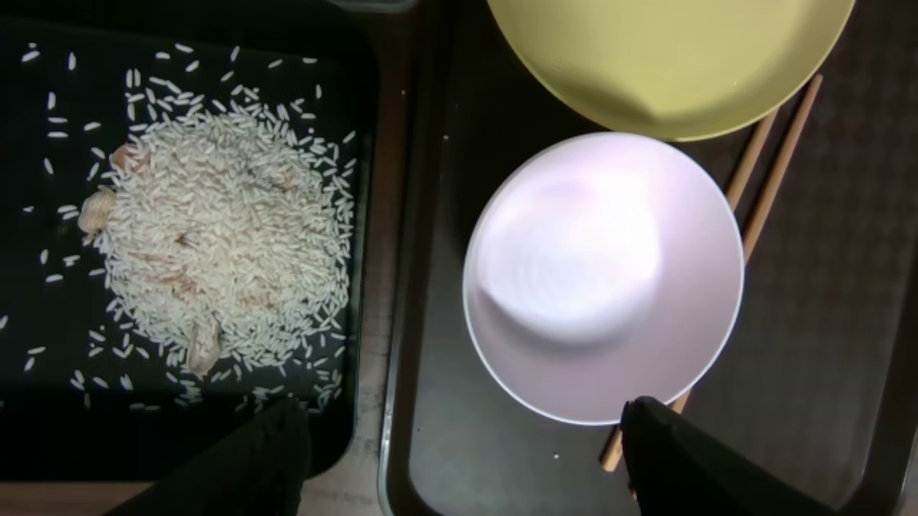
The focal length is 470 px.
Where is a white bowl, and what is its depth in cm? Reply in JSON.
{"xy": [603, 280], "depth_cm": 23.5}
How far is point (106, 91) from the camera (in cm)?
19.4
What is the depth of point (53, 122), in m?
0.193
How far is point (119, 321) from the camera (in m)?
0.206
